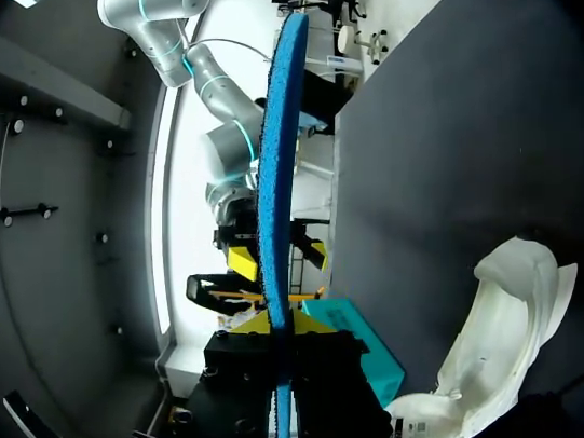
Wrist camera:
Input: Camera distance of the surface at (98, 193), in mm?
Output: It's roughly 2208 millimetres from the lens.
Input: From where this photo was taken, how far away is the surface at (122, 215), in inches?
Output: It's about 99.4 inches away.
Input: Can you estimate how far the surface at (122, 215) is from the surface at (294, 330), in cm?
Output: Roughly 337.8 centimetres in a straight line.
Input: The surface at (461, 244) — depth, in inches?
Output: It's 9.7 inches away.
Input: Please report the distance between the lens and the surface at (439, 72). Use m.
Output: The camera is 0.258 metres from the surface at (439, 72).
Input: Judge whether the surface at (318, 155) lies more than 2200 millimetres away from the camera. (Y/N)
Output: Y
